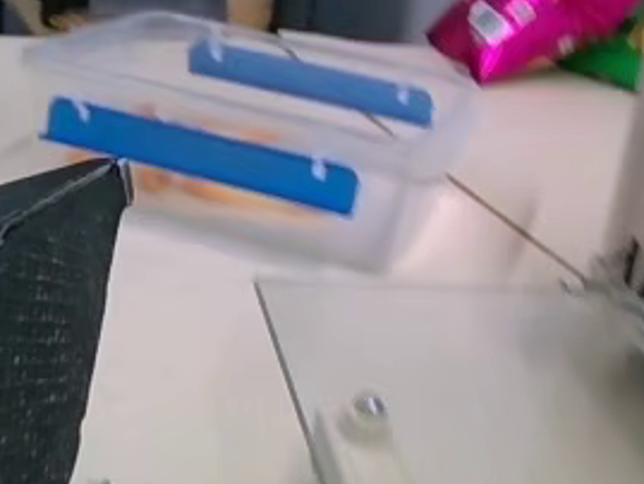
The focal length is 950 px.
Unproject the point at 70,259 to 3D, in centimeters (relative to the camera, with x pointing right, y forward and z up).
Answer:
(-2.3, 8.9, -0.1)

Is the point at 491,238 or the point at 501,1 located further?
the point at 501,1

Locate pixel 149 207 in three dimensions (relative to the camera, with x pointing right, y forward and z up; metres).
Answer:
(-0.082, 0.467, 0.018)

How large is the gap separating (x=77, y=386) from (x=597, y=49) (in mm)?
775

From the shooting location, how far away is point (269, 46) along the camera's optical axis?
55.3 centimetres

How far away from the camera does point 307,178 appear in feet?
1.318

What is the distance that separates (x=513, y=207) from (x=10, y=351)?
47.1cm

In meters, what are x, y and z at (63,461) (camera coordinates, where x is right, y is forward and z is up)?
(-0.022, 0.088, -0.019)

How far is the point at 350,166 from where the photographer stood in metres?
0.401

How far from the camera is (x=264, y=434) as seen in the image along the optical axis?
318mm

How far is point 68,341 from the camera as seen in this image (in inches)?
3.50

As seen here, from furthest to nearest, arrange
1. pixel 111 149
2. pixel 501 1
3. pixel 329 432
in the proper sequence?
pixel 501 1 > pixel 111 149 > pixel 329 432

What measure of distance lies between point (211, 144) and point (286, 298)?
0.073 m

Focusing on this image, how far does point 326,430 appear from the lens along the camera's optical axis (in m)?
0.269

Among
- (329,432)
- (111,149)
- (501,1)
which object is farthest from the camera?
(501,1)

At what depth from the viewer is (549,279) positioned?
1.453 ft

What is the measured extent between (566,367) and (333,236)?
126 mm

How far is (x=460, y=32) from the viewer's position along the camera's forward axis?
2.559 ft

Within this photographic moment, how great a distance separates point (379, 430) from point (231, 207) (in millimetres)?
207

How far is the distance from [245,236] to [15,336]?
38.4 cm

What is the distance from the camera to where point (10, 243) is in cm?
7.7
